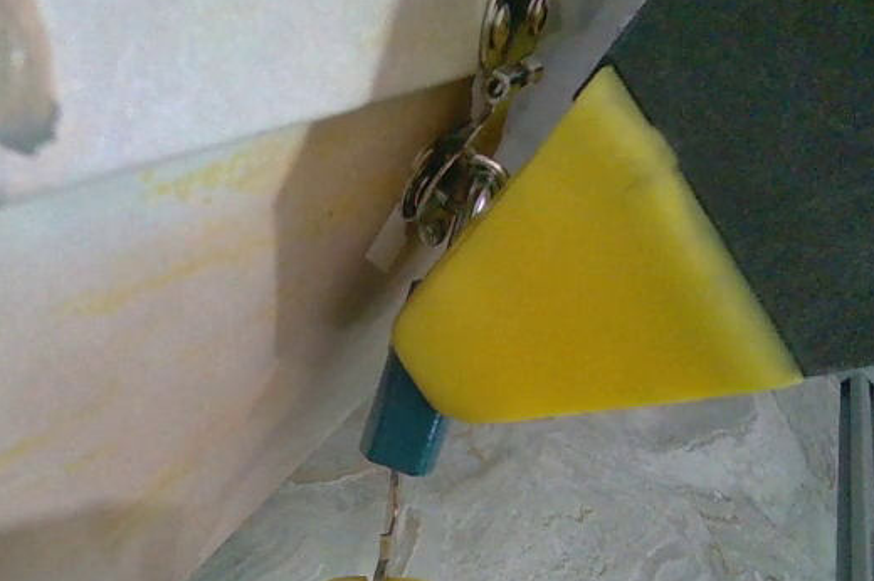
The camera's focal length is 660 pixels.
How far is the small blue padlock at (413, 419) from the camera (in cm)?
8.4
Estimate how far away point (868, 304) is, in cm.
5.8
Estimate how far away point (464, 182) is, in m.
0.088
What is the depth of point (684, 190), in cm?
6.1
